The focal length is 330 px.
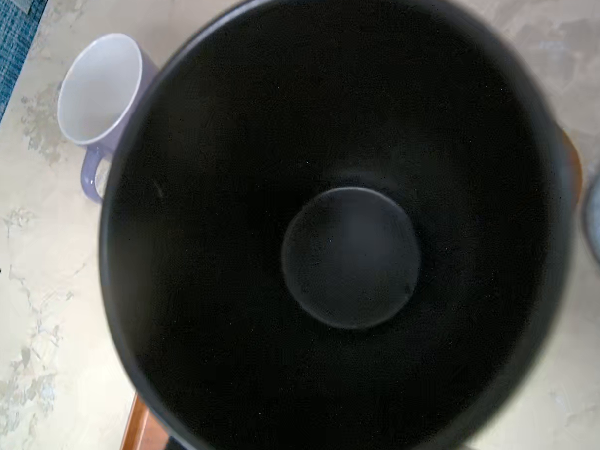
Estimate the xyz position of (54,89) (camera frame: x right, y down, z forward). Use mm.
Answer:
(-324, -170, 385)

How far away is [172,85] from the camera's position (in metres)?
0.076

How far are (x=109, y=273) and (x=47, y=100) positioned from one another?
458 mm

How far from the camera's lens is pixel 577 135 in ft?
0.798

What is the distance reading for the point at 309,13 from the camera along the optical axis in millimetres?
71

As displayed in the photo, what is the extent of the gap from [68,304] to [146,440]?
0.505 feet

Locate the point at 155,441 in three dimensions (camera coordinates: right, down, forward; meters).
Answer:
(-0.117, 0.165, 0.250)

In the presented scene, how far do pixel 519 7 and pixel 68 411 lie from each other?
1.565 feet

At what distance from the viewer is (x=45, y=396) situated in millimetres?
287

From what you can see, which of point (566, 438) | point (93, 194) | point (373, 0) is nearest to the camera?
point (373, 0)

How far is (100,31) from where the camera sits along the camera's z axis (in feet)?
1.264

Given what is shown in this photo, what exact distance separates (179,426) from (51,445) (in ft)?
1.122

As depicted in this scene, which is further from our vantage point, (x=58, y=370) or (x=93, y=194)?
(x=58, y=370)

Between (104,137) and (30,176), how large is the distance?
24.4cm

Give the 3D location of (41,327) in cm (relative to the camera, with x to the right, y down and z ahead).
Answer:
(-27.6, 10.4, 30.6)

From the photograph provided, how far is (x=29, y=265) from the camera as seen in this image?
1.081 ft

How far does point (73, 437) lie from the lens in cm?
27.1

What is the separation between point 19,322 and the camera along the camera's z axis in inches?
12.39

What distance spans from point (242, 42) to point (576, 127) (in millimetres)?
243

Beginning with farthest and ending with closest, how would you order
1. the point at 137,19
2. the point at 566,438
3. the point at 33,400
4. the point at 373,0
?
the point at 137,19
the point at 33,400
the point at 566,438
the point at 373,0

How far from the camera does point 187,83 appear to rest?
7.8 cm

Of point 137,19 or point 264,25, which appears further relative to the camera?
point 137,19
